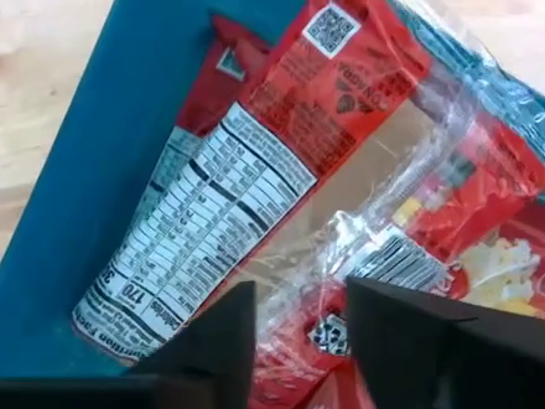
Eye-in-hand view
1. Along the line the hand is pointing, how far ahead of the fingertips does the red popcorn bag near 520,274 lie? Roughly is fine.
Around 0.07 metres
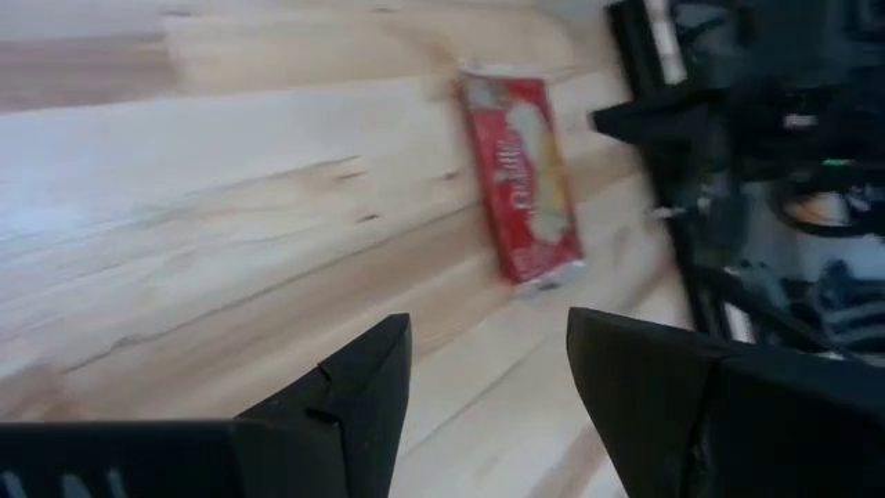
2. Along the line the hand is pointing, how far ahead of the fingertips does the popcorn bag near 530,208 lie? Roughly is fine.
Around 0.27 metres
